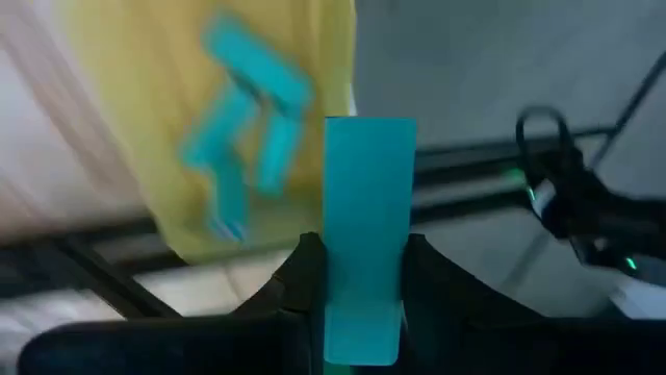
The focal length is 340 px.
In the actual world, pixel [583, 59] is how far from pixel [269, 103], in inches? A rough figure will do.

11

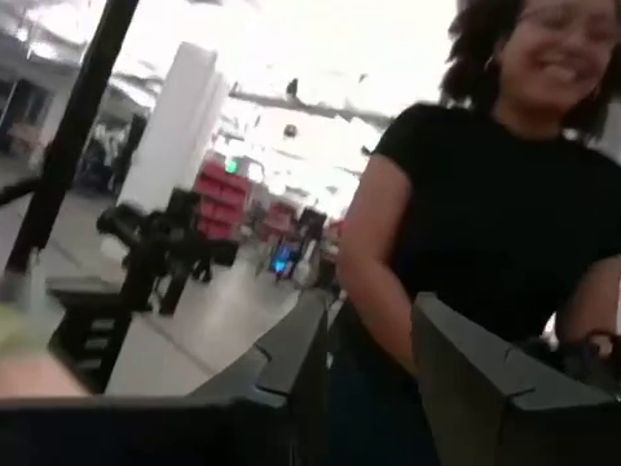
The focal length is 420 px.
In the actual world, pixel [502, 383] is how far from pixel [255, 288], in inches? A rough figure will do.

181

